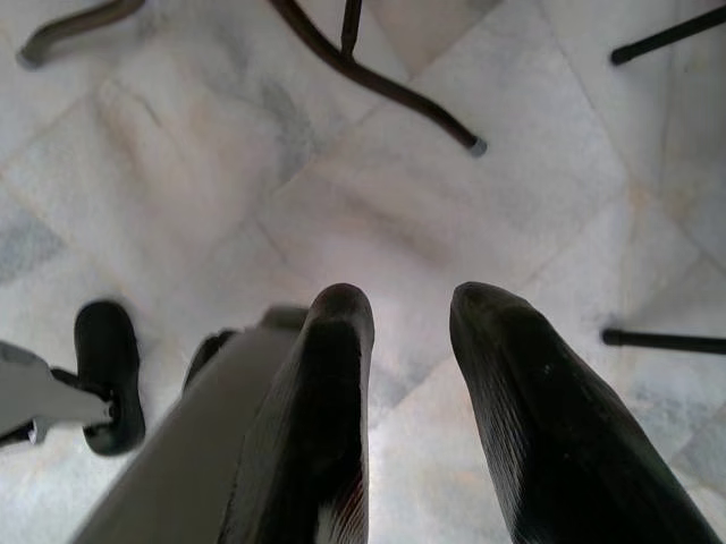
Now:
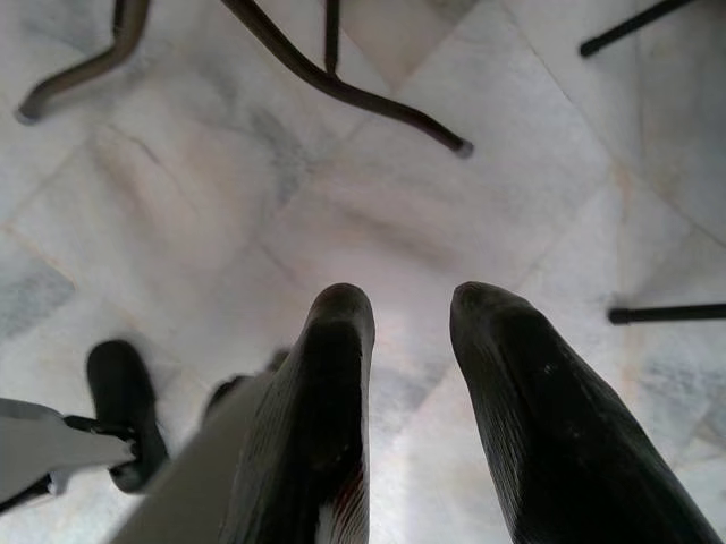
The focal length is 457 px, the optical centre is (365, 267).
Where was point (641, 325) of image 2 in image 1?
[634, 349]
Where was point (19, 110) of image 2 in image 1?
[21, 52]
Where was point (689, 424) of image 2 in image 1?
[669, 452]
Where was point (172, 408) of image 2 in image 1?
[151, 377]
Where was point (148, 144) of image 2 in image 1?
[152, 104]
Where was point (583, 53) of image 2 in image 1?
[614, 61]
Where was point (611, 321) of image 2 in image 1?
[605, 341]
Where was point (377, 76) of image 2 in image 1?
[396, 60]
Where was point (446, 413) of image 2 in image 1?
[425, 413]
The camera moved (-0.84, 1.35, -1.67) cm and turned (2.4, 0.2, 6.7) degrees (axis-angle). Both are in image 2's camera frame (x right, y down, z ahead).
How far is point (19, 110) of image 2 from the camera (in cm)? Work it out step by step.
Match in image 1: (21, 52)
Lens distortion: small
Corrected for the turn = (21, 52) rotated by (-2.4, -0.2, -6.7) degrees = (3, 115)
Disparity in x = 3 - 19 = -16 px
Pixels from centre = 3 - 365 = -362 px
Depth = (focal length * move right - pixels from centre * move ahead) / disparity = (457 * (-0.84) - (-362) * (-1.67)) / (-16) = (-383.88 - 604.54) / (-16) = -988.42 / (-16) = 61.8 cm
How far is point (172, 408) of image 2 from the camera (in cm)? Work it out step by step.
Match in image 1: (151, 377)
Lens distortion: small
Corrected for the turn = (151, 377) rotated by (-2.4, -0.2, -6.7) degrees = (162, 422)
Disparity in y = 422 - 408 = 14 px
Pixels from centre = 422 - 267 = 155 px
Depth = (focal length * move down - pixels from centre * move ahead) / disparity = (457 * 1.35 - 155 * (-1.67)) / 14 = (616.95 - (-258.85)) / 14 = 875.8 / 14 = 62.6 cm
